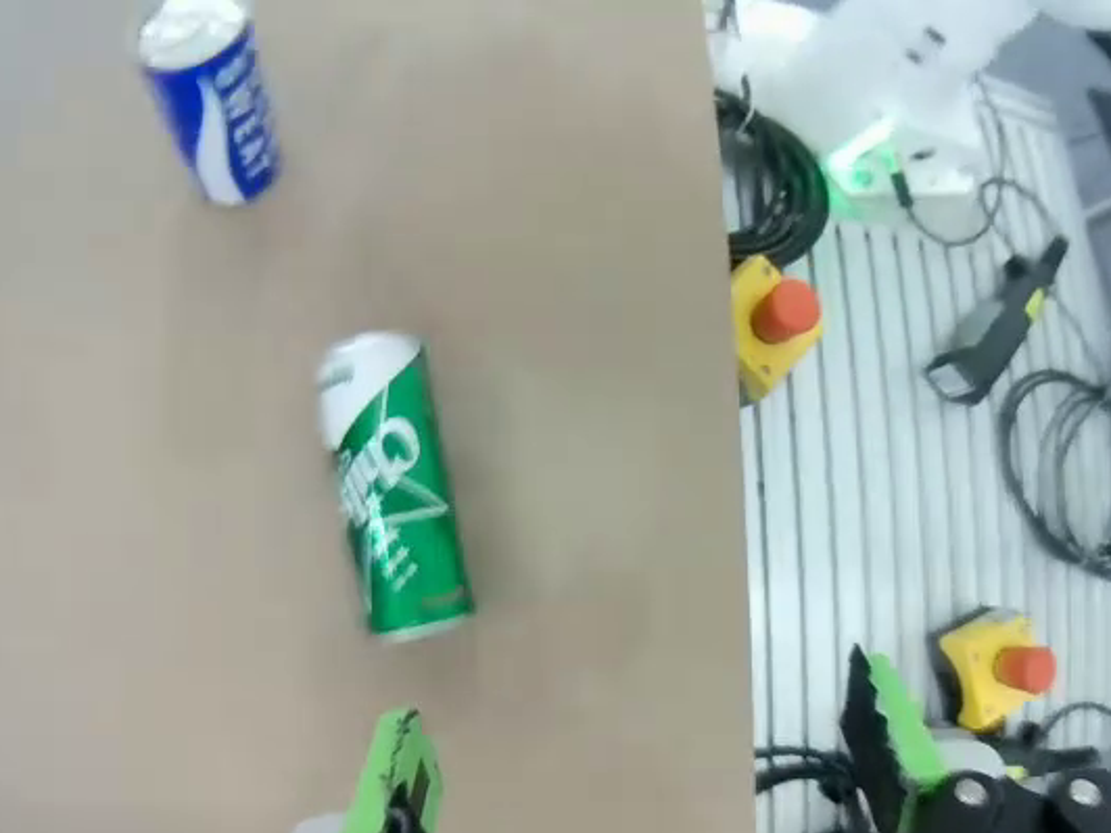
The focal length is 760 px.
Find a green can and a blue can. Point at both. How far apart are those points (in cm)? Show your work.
Green can: pixel (397, 520), depth: about 31.8 cm
Blue can: pixel (216, 99), depth: about 26.4 cm
Offset across the image: about 19.7 cm
Depth offset = 31.8 - 26.4 = 5.4 cm
Total distance = sqrt(offset across the image^2 + depth offset^2) = sqrt(19.7^2 + 5.4^2) = 20.4 cm
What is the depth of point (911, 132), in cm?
51.9
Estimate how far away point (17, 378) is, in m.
0.33
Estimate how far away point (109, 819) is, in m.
0.32
